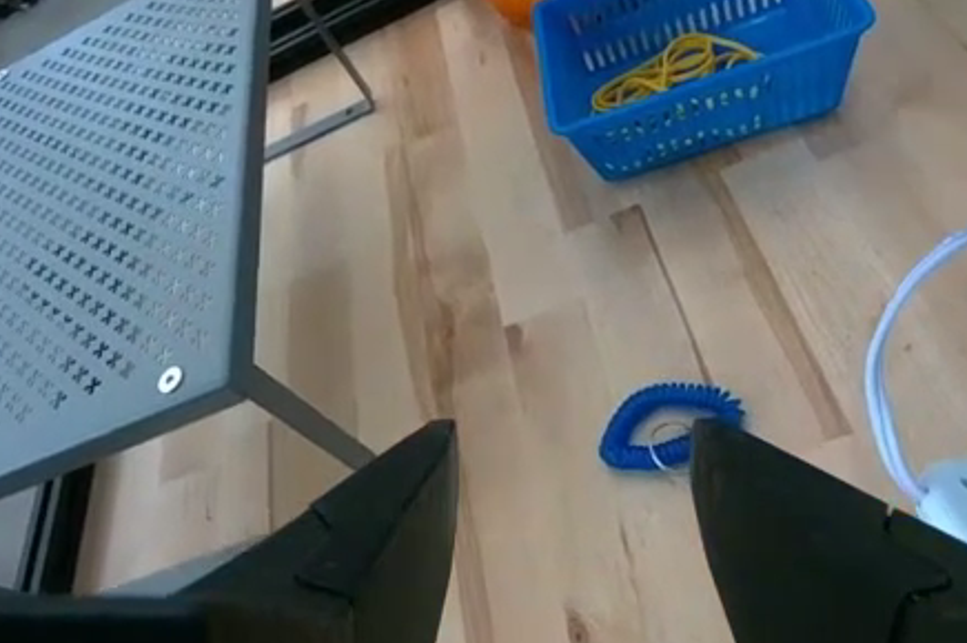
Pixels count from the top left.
Should someone push the blue coil seen at (708, 400) leftward, as the camera sees it, to bring it within the gripper's reach?
[1] yes
[2] no
[1]
Assuming grippers parked at each side edge of the image and the closer one picks things up, will the left gripper pick up the grey perforated metal stand seen at (60, 335)?
[1] no
[2] yes
[2]
